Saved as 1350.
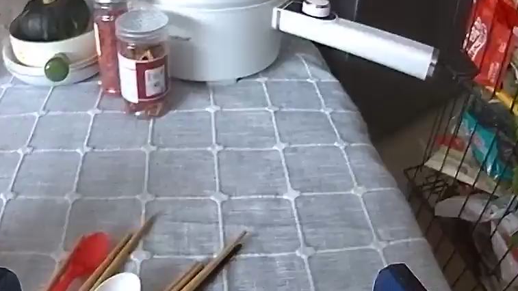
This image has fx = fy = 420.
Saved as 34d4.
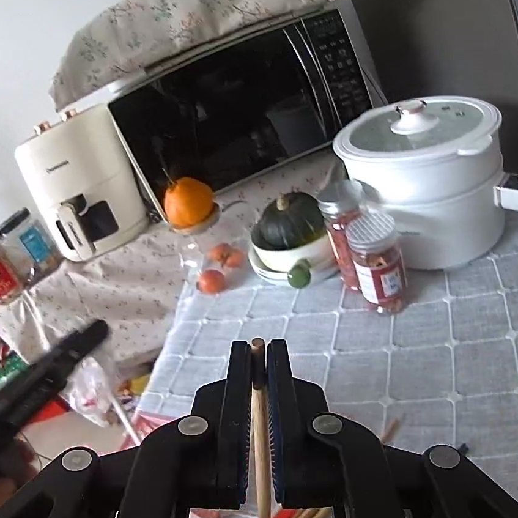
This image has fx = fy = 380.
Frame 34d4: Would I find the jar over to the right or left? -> Right
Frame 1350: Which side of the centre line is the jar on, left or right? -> Left
